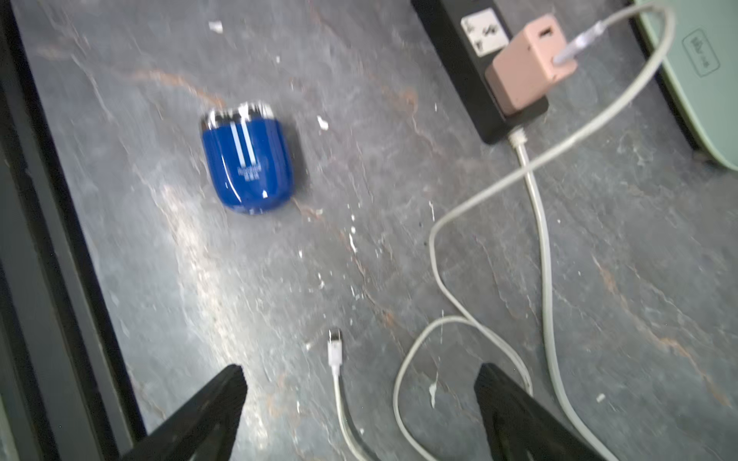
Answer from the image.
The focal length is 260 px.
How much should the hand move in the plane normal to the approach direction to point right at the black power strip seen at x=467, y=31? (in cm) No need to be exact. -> It's 9 centimetres right and 13 centimetres up.
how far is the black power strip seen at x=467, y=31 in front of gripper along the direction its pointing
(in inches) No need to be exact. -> 8 inches or so.
